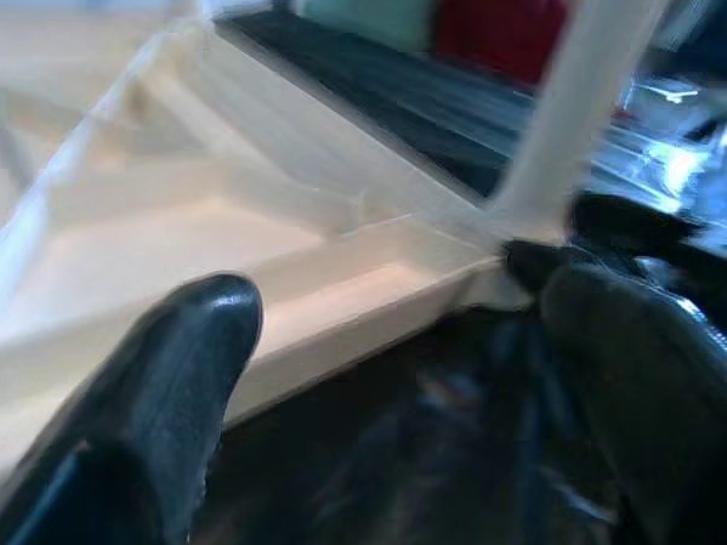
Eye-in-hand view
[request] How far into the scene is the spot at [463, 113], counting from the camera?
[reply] 49.0 cm.
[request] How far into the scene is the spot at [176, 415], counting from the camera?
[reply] 6.4 cm.
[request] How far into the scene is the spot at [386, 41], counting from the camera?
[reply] 74.0 cm.
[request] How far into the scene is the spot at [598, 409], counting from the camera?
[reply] 8.2 cm.
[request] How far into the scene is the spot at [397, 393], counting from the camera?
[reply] 21.1 cm.
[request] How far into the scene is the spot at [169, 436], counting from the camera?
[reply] 6.3 cm.
